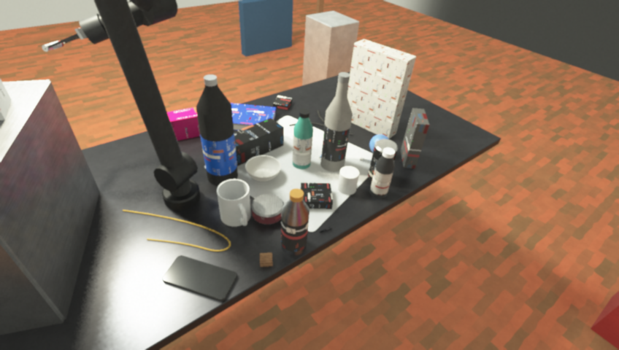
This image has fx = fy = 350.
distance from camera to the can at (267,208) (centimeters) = 90
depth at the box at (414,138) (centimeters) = 105
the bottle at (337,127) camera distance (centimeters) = 98
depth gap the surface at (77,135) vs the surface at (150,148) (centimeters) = 136
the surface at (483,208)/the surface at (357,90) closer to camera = surface at (357,90)
